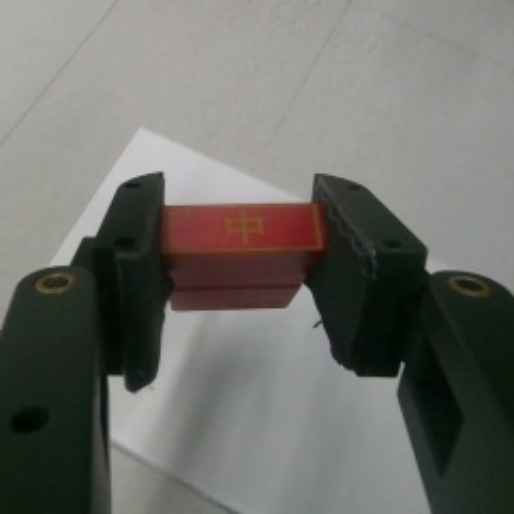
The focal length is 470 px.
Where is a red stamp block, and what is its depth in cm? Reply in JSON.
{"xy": [240, 249], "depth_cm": 9.9}
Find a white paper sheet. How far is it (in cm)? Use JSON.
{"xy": [255, 407], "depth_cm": 14.9}
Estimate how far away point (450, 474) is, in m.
0.07
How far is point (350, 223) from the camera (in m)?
0.09
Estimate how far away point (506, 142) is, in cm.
18.9
